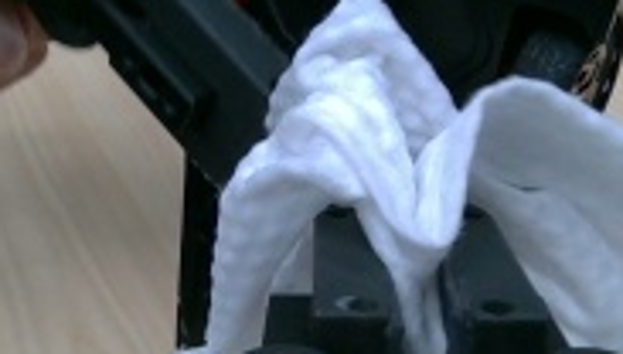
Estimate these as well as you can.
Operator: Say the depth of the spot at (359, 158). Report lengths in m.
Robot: approximately 0.088 m
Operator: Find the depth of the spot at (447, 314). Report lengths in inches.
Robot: approximately 3.1 in
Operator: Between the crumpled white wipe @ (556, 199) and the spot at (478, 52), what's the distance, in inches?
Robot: approximately 1.6 in
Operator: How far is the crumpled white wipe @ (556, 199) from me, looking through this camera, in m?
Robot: approximately 0.103 m
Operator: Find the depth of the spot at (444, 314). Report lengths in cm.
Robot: approximately 8.4 cm
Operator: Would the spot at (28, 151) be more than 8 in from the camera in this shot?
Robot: yes
